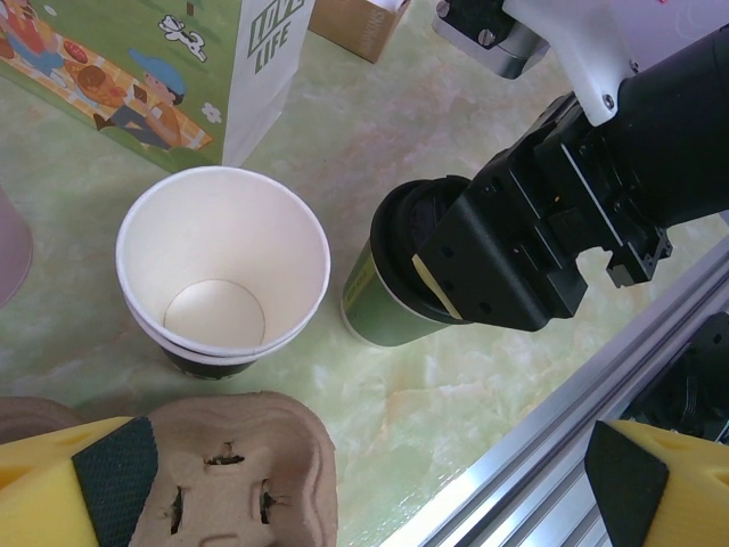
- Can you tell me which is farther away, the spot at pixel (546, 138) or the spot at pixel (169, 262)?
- The spot at pixel (169, 262).
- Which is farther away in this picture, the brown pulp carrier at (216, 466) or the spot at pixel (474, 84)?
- The spot at pixel (474, 84).
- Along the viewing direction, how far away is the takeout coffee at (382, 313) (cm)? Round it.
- 27 cm.
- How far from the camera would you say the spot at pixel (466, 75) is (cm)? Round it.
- 51 cm.
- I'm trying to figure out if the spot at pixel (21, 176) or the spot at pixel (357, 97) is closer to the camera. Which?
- The spot at pixel (21, 176).
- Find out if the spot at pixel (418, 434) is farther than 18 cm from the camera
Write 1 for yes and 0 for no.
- 1
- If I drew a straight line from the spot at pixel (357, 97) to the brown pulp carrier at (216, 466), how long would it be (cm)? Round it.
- 35 cm.
